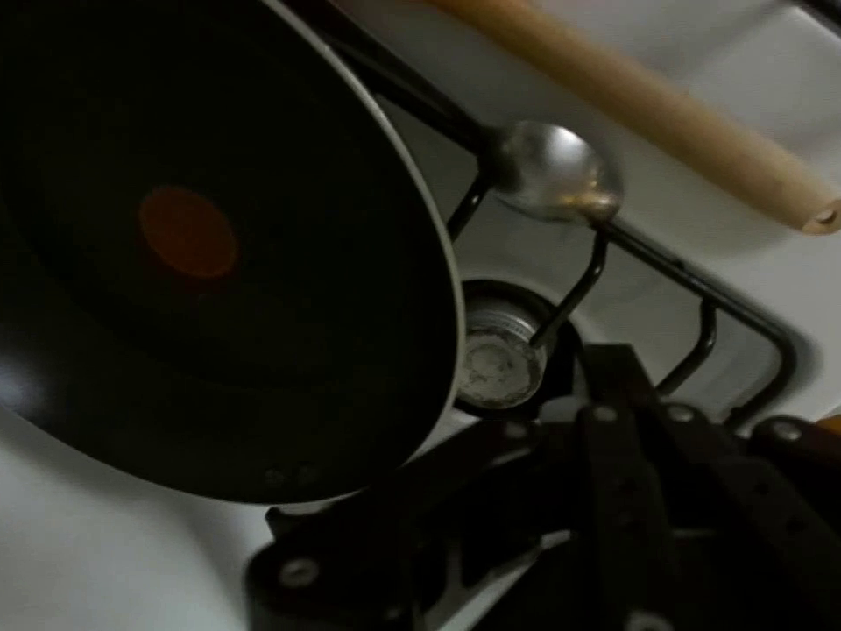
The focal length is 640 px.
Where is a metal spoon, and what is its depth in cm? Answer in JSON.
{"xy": [554, 182], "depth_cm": 25.7}
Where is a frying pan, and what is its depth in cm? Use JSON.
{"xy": [188, 281], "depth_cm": 31.4}
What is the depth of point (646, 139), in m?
0.241
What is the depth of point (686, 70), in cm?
22.8
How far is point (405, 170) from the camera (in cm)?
20.5
